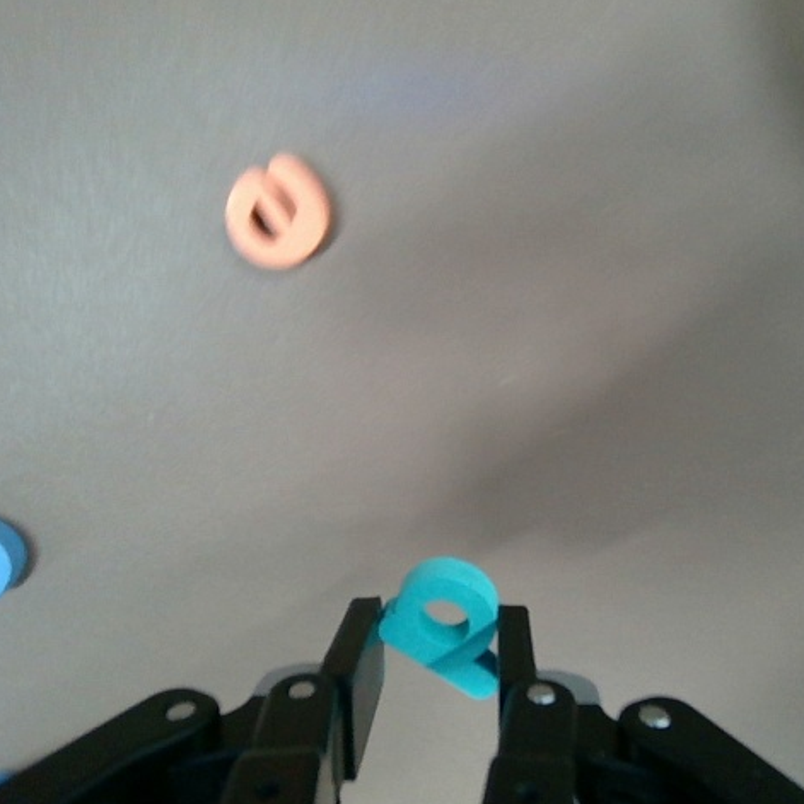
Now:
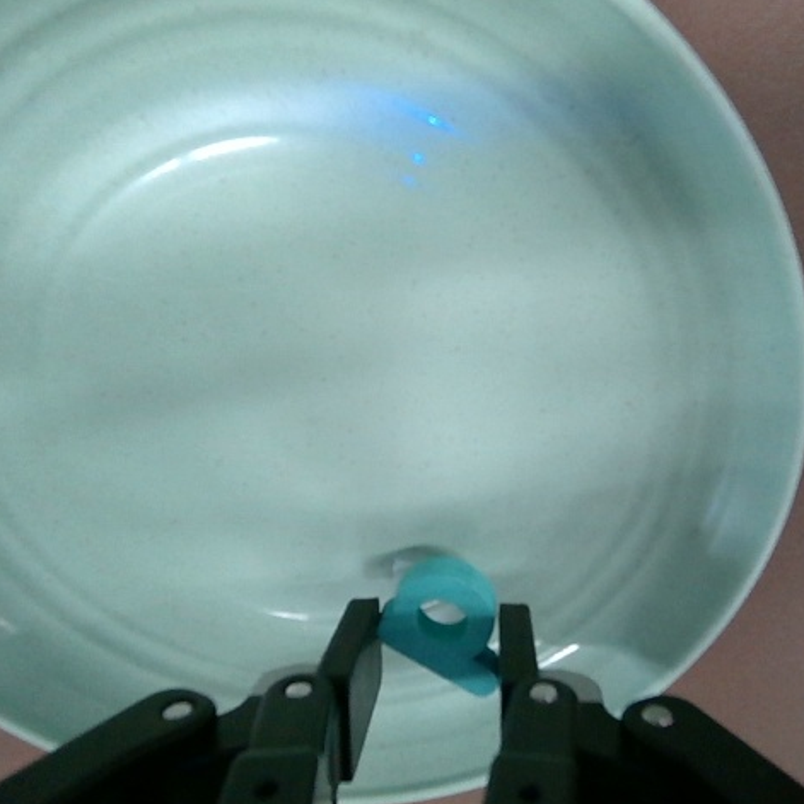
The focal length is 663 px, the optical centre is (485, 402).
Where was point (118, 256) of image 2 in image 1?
out of view
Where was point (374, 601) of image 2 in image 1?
on the gripper
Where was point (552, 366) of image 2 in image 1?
out of view
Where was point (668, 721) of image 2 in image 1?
on the gripper
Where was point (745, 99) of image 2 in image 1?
out of view
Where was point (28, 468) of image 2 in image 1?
out of view
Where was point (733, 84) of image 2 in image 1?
out of view
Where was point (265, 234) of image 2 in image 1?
out of view
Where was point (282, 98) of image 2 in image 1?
out of view
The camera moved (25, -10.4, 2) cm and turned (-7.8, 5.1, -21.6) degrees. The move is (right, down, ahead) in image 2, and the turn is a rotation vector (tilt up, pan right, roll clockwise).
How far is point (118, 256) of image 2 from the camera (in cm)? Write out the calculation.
Same point in image 1: out of view, so can't triangulate
Depth ≈ 12.9 cm
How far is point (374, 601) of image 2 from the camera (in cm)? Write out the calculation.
Same point in image 1: it moves with the camera, so can't triangulate
Depth ≈ 15.7 cm
